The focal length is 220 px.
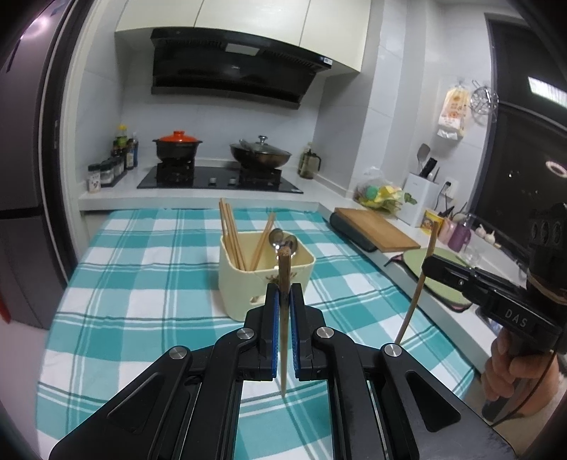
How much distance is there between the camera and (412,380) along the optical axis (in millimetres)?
52

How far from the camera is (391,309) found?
47.8 cm

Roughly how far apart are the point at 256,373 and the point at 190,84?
4.132 ft

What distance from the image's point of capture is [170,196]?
70.8cm

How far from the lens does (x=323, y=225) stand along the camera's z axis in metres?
0.87

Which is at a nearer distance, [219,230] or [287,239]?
[287,239]

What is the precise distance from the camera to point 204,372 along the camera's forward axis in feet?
0.20

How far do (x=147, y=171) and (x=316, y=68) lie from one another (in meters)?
1.03

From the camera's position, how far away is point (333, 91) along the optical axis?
3.669 ft

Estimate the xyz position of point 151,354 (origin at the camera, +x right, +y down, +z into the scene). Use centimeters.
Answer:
(-21.0, 19.5, 26.8)

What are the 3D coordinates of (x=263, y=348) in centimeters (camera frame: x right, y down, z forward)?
(-0.7, 4.3, 7.4)

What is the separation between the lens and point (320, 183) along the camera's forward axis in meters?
1.30

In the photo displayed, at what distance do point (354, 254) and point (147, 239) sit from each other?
2.144 feet

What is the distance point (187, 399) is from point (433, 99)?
1.34 metres

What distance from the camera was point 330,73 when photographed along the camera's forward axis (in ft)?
3.49

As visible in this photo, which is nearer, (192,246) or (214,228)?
(192,246)

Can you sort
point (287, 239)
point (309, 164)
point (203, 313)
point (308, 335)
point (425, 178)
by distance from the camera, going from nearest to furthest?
point (308, 335) → point (203, 313) → point (287, 239) → point (425, 178) → point (309, 164)

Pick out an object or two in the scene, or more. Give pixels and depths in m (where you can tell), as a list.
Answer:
- wooden cutting board [376, 228]: 0.742 m
- red-lidded pot [177, 144]: 0.817 m
- wooden chopstick [285, 319]
- table [123, 282]: 0.380 m
- cream utensil holder [248, 279]: 0.336 m
- hob [219, 180]: 0.955 m
